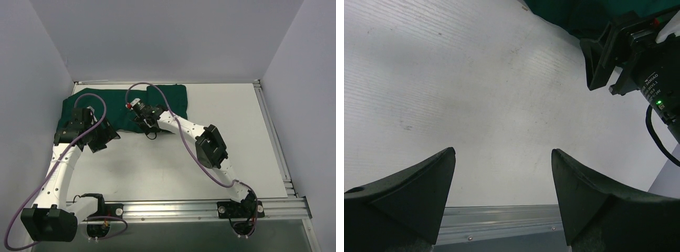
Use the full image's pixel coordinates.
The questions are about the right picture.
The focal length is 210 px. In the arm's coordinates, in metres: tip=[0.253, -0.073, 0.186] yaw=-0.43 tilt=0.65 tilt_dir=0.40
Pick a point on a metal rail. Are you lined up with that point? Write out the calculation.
Metal rail: pixel (501, 223)
Where the gripper would land if it went straight down: (453, 95)
Gap right in the image ≈ 0.074 m
Gap up in the image ≈ -0.295 m
Image right, in the arm's axes = (cos(yaw), sin(yaw)) = (cos(-0.43), sin(-0.43)) = (0.909, -0.417)
Image up, in the arm's axes = (-sin(yaw), cos(yaw)) = (0.417, 0.909)
Move = gap right × image right + gap up × image up = 0.074 × (0.909, -0.417) + (-0.295) × (0.417, 0.909) = (-0.056, -0.299) m
New position = tip + move = (0.253, -0.073) + (-0.056, -0.299) = (0.197, -0.372) m
Length of the move = √((-0.056)² + (-0.299)²) = 0.304 m
Lined up (within 0.02 m)? 0.304 ≥ 0.02, so no
